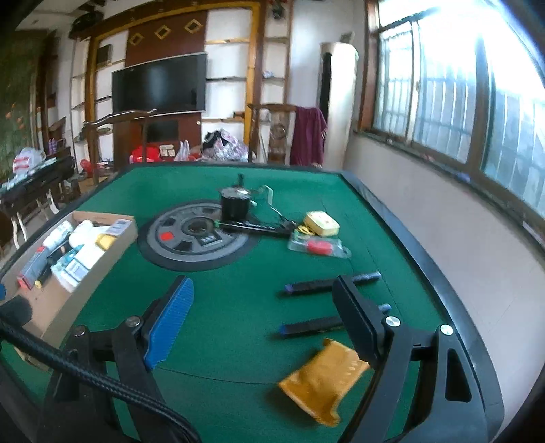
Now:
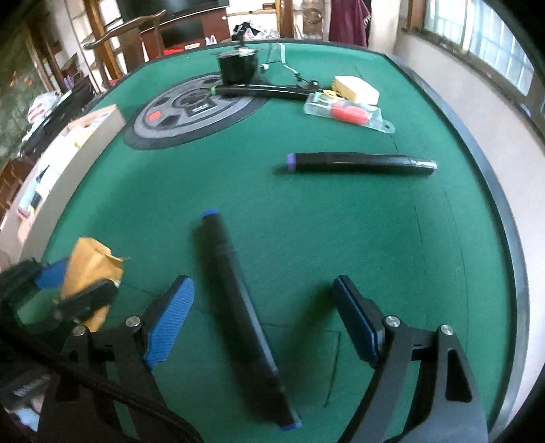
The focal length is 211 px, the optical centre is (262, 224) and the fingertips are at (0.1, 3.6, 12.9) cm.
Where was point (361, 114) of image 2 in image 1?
[327, 247]
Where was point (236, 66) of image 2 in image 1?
[236, 206]
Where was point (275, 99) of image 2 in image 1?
[265, 237]
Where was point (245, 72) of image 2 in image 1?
[241, 210]
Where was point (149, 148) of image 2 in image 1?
[170, 268]
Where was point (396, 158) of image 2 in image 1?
[353, 277]
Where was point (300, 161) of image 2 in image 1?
[295, 288]
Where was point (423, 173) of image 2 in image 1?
[371, 282]
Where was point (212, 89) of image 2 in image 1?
[216, 222]
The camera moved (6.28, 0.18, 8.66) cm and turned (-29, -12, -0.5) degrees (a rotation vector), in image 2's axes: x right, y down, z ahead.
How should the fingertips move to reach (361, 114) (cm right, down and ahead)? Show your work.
Same point in image 1: (327, 247)
Lens distortion: too large to triangulate
Depth by eye ≈ 18.8 cm
Right of the camera ≈ 10.8 cm
Down from the camera ≈ -12.0 cm
From the fingertips = (right, down, depth) - fingertips = (10.8, -12.0, 18.8) - (0.1, 3.6, 12.9) = (10.7, -15.6, 5.9) cm
Between the fingers? no
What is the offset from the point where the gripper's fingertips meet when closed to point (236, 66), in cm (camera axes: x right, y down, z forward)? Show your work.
Same point in image 1: (236, 206)
Lens distortion: too large to triangulate
Depth by eye ≈ 22.4 cm
Right of the camera ≈ -3.4 cm
Down from the camera ≈ -21.3 cm
From the fingertips = (right, down, depth) - fingertips = (-3.4, -21.3, 22.4) - (0.1, 3.6, 12.9) = (-3.5, -24.9, 9.5) cm
Between the fingers? no
